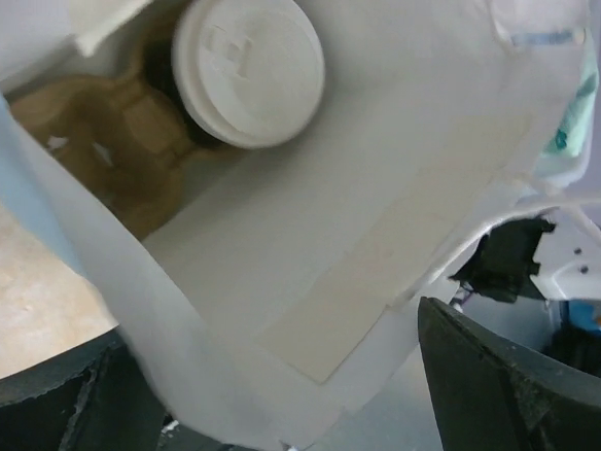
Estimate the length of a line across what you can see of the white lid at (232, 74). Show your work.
Physical size ≈ 8.9 cm
Edge pixels: (175, 74), (324, 74)
Apparent size = 324 - 175 = 149 px
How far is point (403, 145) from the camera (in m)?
0.226
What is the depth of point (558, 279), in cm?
42.8
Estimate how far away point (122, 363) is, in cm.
10.0
